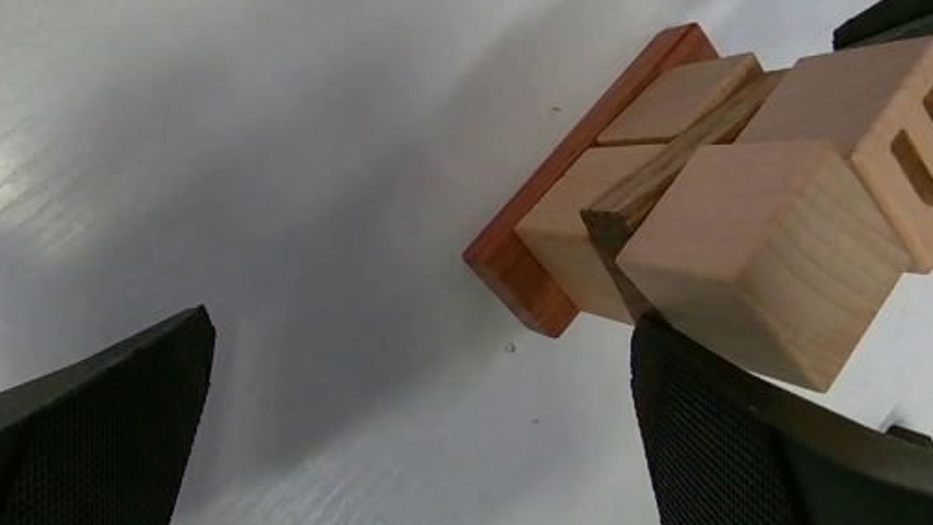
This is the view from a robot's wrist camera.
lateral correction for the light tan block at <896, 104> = right
